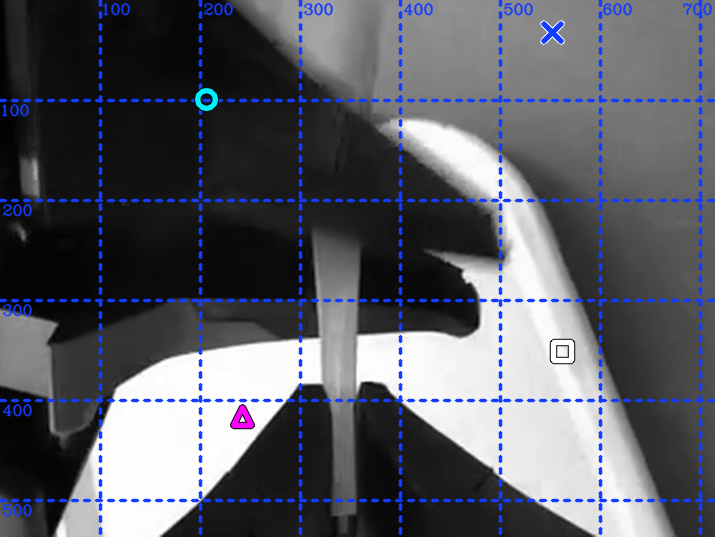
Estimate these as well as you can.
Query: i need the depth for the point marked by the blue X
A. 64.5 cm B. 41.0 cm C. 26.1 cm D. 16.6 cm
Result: C
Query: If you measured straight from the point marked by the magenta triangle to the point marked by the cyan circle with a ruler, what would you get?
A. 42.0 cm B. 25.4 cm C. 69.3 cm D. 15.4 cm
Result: B
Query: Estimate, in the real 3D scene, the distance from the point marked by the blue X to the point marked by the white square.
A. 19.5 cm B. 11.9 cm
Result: B
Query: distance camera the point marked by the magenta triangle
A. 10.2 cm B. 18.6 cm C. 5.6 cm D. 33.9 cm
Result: D
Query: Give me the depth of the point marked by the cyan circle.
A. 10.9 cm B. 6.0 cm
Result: A
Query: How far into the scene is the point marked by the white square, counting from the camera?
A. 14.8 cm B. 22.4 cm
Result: B
